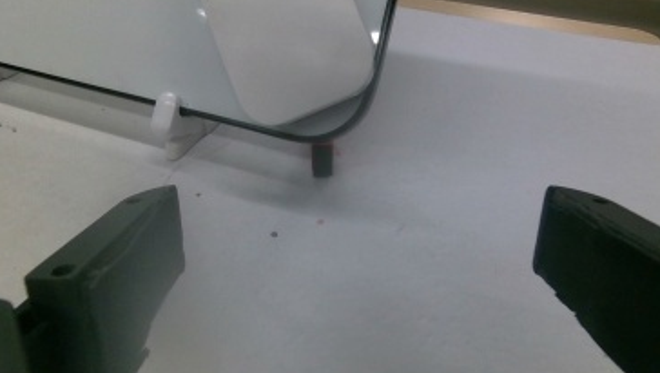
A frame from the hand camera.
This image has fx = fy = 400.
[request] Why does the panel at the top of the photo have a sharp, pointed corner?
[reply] The visible corner of the panel is not sharp or pointed; it is rounded.
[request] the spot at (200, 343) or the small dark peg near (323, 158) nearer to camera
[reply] The spot at (200, 343)
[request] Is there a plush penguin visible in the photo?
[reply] No, there is no plush penguin visible in the photo.
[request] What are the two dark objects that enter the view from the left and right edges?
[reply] They are the fingers of the gripper.
